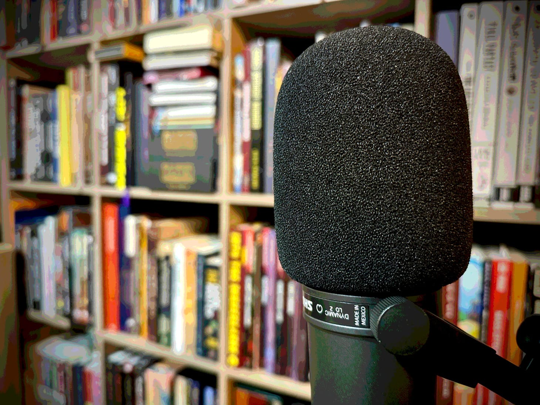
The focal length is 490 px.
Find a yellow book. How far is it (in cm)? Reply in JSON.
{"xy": [234, 299], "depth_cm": 77.2}
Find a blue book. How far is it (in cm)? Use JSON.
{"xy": [270, 108], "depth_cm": 73.8}
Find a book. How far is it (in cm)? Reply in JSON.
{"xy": [256, 112], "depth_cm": 74.8}
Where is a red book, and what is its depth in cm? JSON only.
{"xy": [246, 122], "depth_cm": 75.8}
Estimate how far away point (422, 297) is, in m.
0.40
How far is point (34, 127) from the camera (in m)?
1.02
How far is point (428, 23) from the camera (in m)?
0.63
